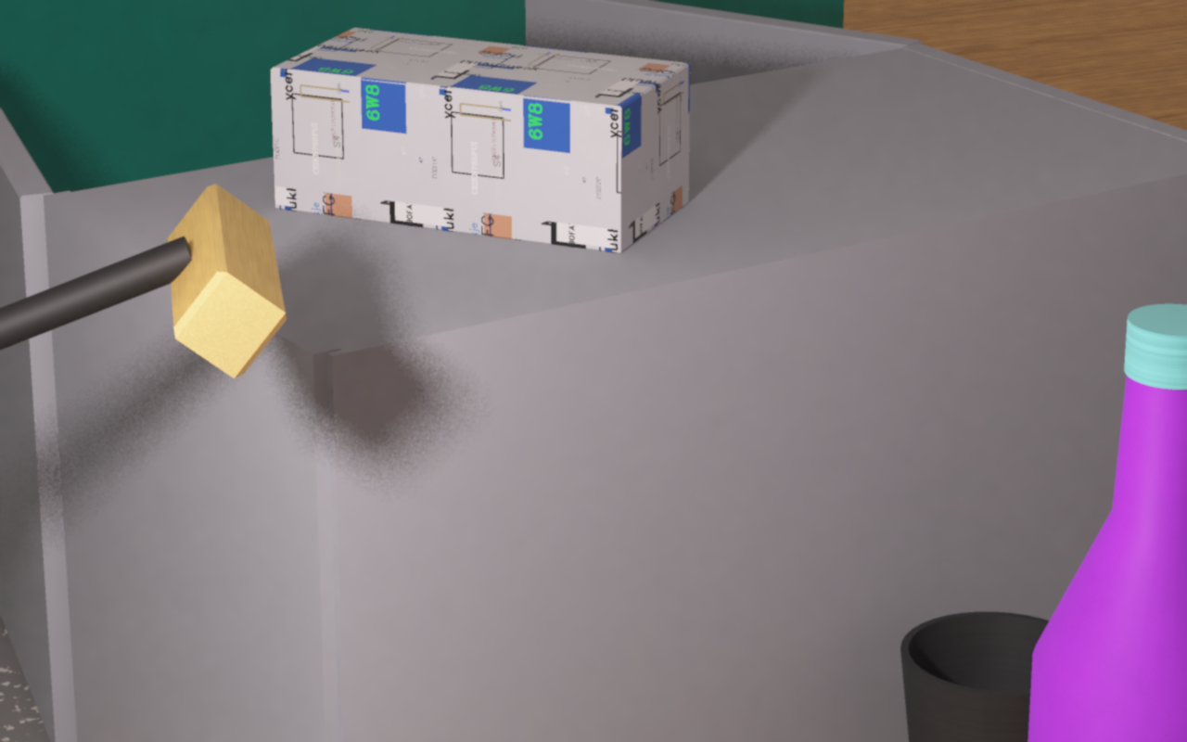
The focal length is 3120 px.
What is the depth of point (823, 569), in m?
1.218
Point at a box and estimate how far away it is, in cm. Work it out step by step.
Pixel: (482, 138)
Edges: (273, 118), (688, 161)
Size in the image = sqrt((688 - 273)^2 + (161 - 118)^2) = 417 px
Actual size ≈ 16.1 cm
Distance = focal length * actual size / size in the image = 3120 * 16.1 / 417 = 120.5 cm
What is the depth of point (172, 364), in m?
1.162
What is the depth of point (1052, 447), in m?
1.269
